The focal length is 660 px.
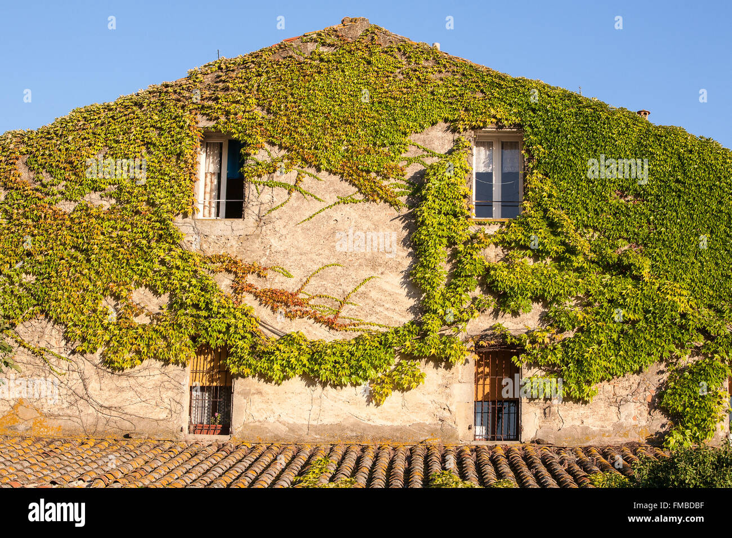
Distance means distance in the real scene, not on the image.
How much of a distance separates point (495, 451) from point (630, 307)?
309 cm

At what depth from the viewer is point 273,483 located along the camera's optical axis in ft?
28.1

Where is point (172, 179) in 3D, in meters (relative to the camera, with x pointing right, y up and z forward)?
(-3.35, 1.55, 11.36)

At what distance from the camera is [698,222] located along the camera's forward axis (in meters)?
10.5

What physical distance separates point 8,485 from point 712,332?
1009 cm

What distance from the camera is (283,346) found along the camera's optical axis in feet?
35.0

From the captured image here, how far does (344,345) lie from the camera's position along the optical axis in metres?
10.6

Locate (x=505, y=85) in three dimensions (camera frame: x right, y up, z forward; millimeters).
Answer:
(2398, 3164, 11328)

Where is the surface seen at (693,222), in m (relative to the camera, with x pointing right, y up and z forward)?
(5.21, 0.75, 10.48)

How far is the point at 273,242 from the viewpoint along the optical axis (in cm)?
1109

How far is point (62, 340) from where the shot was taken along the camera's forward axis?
11.1m

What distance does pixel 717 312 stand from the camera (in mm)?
10266

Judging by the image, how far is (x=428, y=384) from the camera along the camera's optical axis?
10547 mm

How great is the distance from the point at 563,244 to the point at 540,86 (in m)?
2.82

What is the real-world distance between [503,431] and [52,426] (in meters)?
7.46

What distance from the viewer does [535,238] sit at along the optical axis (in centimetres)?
1064

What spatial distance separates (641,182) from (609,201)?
0.62m

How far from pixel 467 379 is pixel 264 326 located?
135 inches
